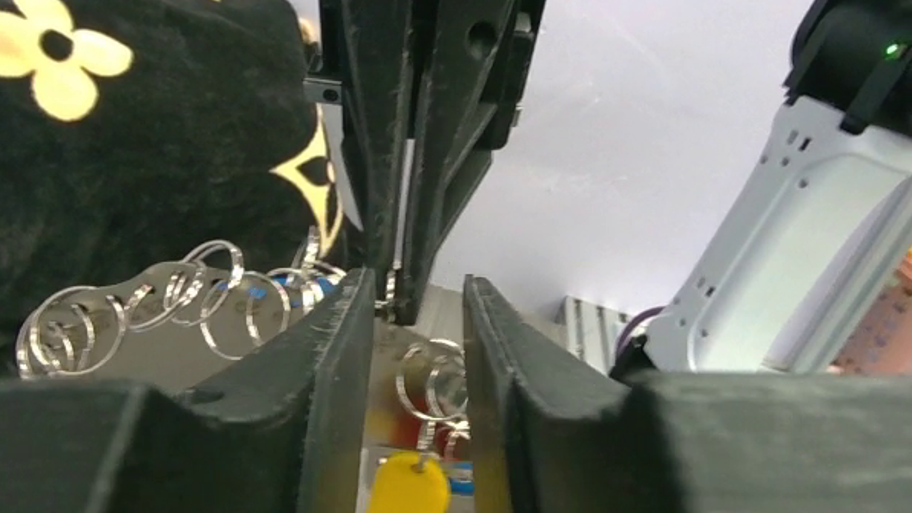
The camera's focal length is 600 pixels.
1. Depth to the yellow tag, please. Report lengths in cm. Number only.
14.8
